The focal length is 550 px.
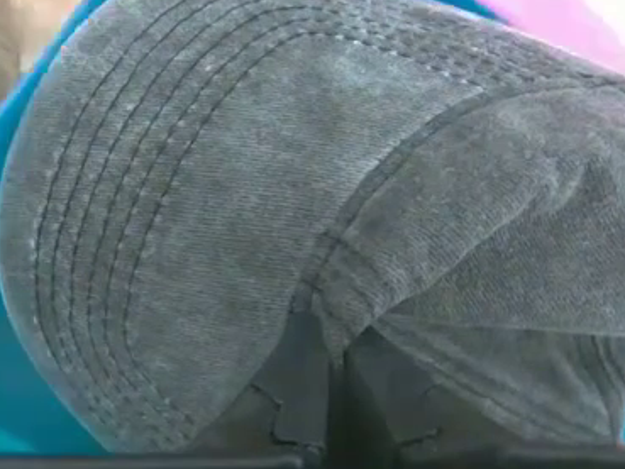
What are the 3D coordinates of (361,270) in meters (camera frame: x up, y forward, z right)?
(-0.007, 0.102, 0.009)

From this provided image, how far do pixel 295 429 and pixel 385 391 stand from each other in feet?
0.05

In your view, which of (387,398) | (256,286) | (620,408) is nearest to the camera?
(387,398)

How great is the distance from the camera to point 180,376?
109 mm

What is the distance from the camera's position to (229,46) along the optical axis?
10.9 centimetres

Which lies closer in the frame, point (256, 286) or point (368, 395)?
point (368, 395)

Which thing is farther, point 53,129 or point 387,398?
point 53,129

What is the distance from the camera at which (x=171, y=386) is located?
0.11m

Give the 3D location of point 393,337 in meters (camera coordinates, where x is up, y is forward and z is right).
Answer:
(-0.021, 0.112, 0.016)

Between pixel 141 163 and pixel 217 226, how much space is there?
0.77 inches

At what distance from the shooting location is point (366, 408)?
7.5cm

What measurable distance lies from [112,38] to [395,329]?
8.2cm

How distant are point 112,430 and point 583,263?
10.5 cm

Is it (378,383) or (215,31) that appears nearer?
(378,383)

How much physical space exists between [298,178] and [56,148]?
0.159 ft

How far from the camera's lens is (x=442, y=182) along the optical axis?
107 mm

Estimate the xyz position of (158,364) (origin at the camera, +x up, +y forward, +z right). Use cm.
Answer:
(-2.7, 10.9, -3.1)

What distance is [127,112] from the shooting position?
0.11 m

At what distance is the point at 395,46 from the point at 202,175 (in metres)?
0.05

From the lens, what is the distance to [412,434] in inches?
2.47

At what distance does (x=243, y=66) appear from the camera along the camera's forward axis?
109mm

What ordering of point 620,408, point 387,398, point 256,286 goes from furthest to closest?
point 620,408 > point 256,286 > point 387,398

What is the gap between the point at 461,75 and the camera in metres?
0.12
